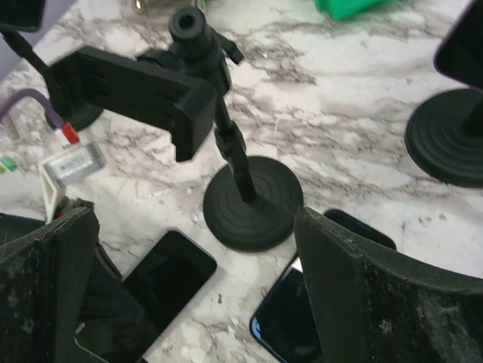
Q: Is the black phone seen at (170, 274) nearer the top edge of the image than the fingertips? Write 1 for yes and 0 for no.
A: 0
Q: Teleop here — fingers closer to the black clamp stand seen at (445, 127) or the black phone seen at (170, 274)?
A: the black phone
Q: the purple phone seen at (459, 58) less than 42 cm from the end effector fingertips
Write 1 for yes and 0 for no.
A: 1
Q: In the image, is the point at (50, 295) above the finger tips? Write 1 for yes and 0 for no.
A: 0
